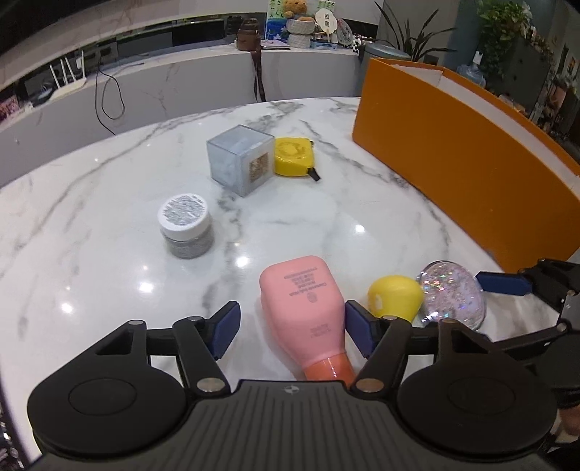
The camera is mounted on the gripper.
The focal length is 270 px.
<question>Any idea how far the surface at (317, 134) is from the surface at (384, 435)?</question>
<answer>around 33.9 cm</answer>
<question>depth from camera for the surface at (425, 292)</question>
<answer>around 18.4 cm</answer>
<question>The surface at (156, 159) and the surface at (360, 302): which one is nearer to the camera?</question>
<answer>the surface at (360, 302)</answer>
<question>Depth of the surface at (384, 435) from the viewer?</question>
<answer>around 4.3 cm</answer>
